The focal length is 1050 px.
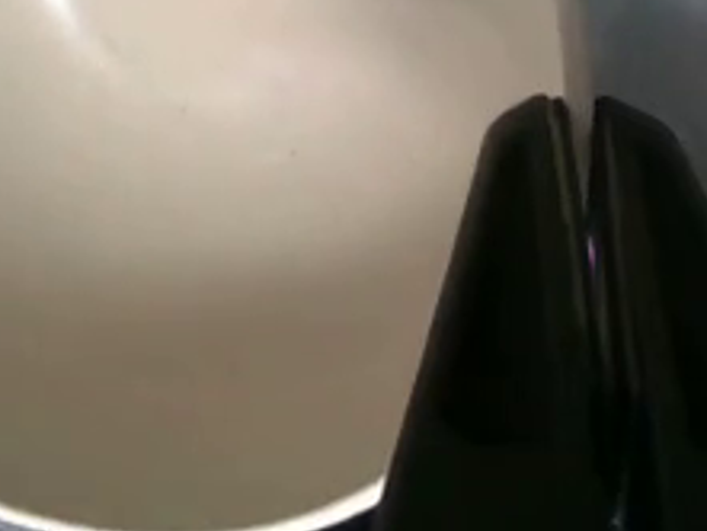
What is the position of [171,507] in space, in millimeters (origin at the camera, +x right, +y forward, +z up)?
(-26, 162, -35)

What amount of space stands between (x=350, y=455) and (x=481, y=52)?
0.062 metres

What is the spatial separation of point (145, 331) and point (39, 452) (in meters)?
0.025

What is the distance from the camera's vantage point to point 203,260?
18.5 centimetres

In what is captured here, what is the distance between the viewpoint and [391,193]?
171 millimetres

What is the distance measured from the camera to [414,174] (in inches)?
6.61

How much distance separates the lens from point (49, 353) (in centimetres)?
18.0

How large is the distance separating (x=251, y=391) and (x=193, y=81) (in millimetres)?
55

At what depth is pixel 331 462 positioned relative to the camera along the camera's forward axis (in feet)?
0.508

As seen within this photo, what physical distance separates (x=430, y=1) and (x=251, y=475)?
0.249ft

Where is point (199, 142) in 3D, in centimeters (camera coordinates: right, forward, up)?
(-2.6, 18.7, 2.2)

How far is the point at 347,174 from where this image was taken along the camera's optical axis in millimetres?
176

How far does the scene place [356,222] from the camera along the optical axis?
17.4cm

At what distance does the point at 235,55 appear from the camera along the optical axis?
18.1 centimetres

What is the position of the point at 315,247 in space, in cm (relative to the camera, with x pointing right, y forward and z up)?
(-0.6, 17.8, 0.3)

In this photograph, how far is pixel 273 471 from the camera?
15.9 centimetres
